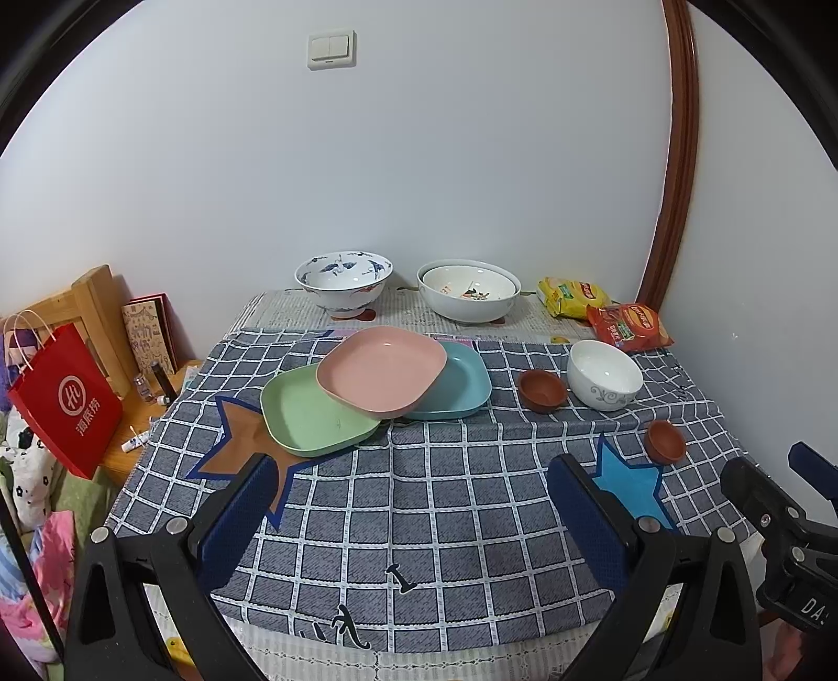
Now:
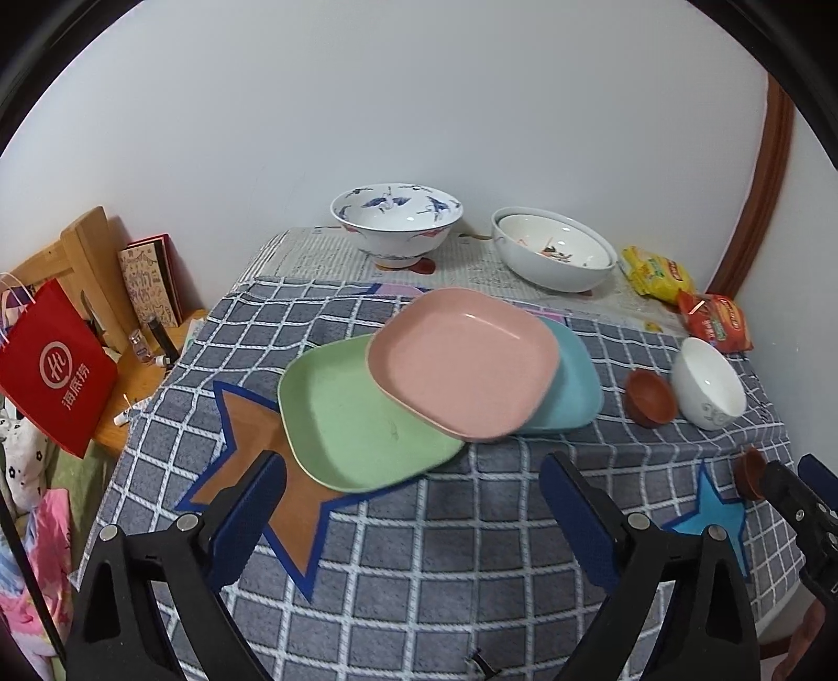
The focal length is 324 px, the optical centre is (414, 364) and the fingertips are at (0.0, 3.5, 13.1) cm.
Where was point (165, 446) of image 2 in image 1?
[180, 438]
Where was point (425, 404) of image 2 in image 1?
[356, 402]
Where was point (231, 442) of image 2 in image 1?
[228, 432]
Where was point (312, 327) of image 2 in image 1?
[283, 361]
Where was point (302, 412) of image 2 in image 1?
[277, 412]
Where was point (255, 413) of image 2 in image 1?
[244, 414]
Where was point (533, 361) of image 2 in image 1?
[430, 368]
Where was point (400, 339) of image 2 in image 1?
[339, 363]
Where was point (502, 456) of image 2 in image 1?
[410, 432]
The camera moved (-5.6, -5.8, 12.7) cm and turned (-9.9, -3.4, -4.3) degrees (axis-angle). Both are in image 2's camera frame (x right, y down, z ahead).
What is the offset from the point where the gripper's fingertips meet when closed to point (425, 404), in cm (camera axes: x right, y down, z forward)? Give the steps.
In image 1: (356, 402)
Lens distortion: small
Corrected for the turn = (356, 402) rotated by (9.9, 3.4, 4.3) degrees = (375, 342)
Shift in y = 342 - 404 = -62 px
Pixels from centre = 342 - 364 = -22 px
Depth = (focal length · move down - pixels from centre · move ahead) / shift = (324 · (-5.8) - (-22) · 12.7) / (-62) = (-1879.2 - (-279.4)) / (-62) = -1599.8 / (-62) = 25.8 cm
Right of the camera = (x - centre x) · depth / focal length = (425 - 414) · 25.8 / 324 = 0.9 cm
Down from the camera = (y - centre y) · depth / focal length = (404 - 364) · 25.8 / 324 = 3.2 cm
Offset = (right, down, depth) - fingertips = (0.9, 3.2, 25.8) - (0.0, 3.5, 13.1) = (0.9, -0.3, 12.7) cm
Would closing now pinch that exact spot? no
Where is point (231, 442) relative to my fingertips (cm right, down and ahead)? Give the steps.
In image 1: (228, 432)
Lens distortion: large, but it mostly cancels out here
Corrected for the turn = (228, 432) rotated by (9.9, 3.4, 4.3) degrees = (253, 361)
Shift in y = 361 - 442 = -81 px
Pixels from centre = 361 - 364 = -3 px
Depth = (focal length · move down - pixels from centre · move ahead) / shift = (324 · (-5.8) - (-3) · 12.7) / (-81) = (-1879.2 - (-38.1)) / (-81) = -1841.1 / (-81) = 22.7 cm
Right of the camera ≈ -14.9 cm
Down from the camera ≈ 6.4 cm
Offset = (right, down, depth) - fingertips = (-14.9, 6.4, 22.7) - (0.0, 3.5, 13.1) = (-14.9, 2.9, 9.6) cm
Would closing now pinch that exact spot? no
